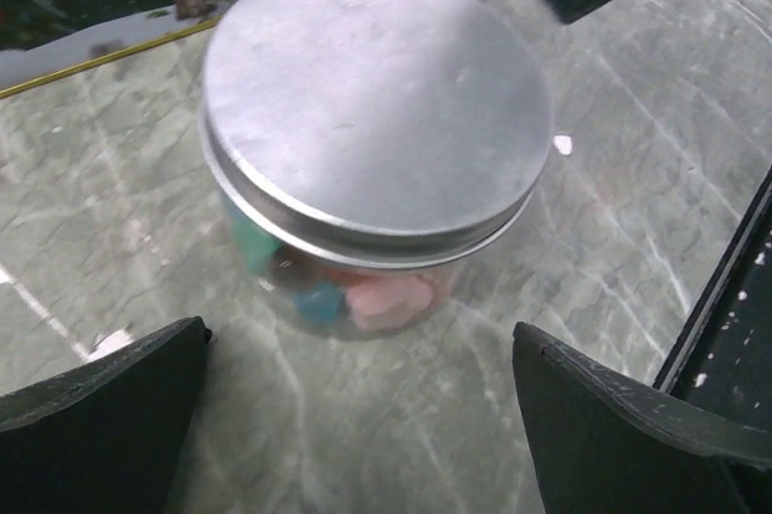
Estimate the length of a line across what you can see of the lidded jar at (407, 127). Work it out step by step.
True span ≈ 8.2 cm
Edge pixels: (222, 198), (542, 76)
Apparent span = √((542 - 222)² + (198 - 76)²) = 342 px
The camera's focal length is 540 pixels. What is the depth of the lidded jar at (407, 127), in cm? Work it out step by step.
Depth = focal length × true span / apparent span = 540 × 8.2 / 342 = 12.9 cm
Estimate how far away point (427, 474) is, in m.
0.148
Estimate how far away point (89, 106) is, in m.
0.186
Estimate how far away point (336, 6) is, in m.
0.130
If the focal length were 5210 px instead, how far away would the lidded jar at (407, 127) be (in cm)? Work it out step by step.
Depth = focal length × true span / apparent span = 5210 × 8.2 / 342 = 124.9 cm
